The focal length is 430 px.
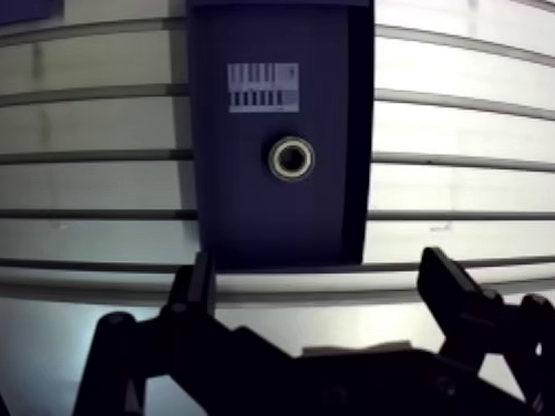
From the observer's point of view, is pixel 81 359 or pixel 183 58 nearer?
pixel 183 58

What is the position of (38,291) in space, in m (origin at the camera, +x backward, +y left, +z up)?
(-0.344, 0.220, -0.078)

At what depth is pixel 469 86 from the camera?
31.5cm

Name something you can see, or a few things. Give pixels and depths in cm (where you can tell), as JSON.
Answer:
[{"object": "small metal ring bearing", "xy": [290, 156]}, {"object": "dark blue tray", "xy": [230, 221], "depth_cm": 33.3}, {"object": "barcode label", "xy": [263, 87], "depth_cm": 29.7}]

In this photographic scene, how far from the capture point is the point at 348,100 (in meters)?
0.305

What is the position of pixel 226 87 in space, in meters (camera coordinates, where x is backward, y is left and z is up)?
(-0.295, 0.036, 0.086)

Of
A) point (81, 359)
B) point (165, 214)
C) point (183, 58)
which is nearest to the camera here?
point (183, 58)

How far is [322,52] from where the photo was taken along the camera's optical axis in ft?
0.955

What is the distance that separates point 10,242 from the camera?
12.98 inches

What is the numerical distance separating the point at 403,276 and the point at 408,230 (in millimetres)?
47

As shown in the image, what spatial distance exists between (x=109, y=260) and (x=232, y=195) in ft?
0.406

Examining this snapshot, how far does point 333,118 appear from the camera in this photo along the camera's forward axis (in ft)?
1.016

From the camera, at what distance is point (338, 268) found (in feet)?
1.096

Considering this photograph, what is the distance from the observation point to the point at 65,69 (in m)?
0.282

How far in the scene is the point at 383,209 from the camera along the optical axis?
1.146ft

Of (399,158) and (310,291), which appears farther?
(310,291)

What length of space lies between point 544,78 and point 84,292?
1.510 ft

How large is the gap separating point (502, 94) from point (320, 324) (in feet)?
0.857
